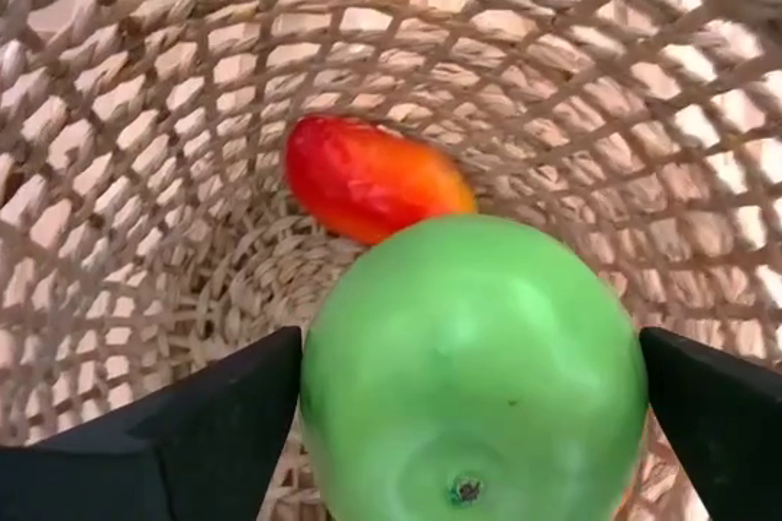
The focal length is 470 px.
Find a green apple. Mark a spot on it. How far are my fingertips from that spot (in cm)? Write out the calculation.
Where the fingertips would meet: pixel (476, 342), depth: about 10.9 cm
Green apple: pixel (472, 368), depth: about 8.2 cm
Forward = object depth - fingertip depth = 8.2 - 10.9 = -2.7 cm
Right of the fingertips: about -0.3 cm
Down from the fingertips: about 0.0 cm
Straight-line distance = sqrt(forward^2 + right^2 + down^2) = sqrt((-2.7)^2 + (-0.3)^2 + 0.0^2) = 2.7 cm
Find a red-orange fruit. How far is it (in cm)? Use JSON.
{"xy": [371, 180], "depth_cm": 24.2}
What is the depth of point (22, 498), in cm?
4.1
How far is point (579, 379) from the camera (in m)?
0.084
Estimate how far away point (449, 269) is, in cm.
8.9
